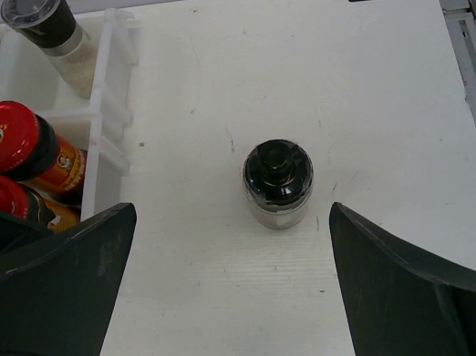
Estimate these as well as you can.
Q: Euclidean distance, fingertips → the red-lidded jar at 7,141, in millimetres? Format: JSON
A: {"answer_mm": 248}
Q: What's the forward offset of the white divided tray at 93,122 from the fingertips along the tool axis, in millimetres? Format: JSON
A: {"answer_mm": 188}
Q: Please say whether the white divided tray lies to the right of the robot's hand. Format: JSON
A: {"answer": false}
